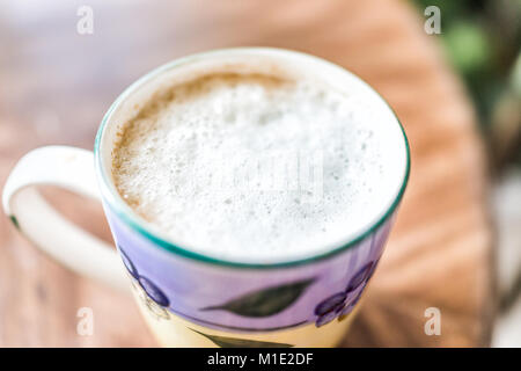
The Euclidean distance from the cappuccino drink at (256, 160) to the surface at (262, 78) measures 4.2 centimeters.
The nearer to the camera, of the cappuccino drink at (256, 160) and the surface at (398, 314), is the cappuccino drink at (256, 160).
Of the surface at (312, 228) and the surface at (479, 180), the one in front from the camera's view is the surface at (312, 228).
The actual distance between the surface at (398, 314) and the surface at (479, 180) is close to 6.6 centimeters.
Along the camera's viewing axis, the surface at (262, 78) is 27.2 centimeters out.
